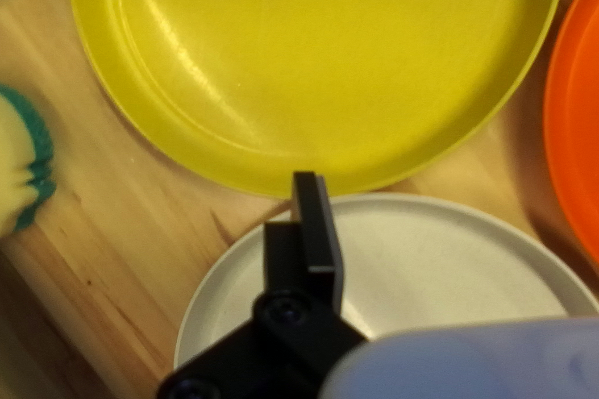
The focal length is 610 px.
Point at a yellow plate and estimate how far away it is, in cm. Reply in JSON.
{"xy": [315, 13], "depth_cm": 32.7}
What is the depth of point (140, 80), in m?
0.354
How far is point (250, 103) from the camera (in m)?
0.345
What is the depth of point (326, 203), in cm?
12.9
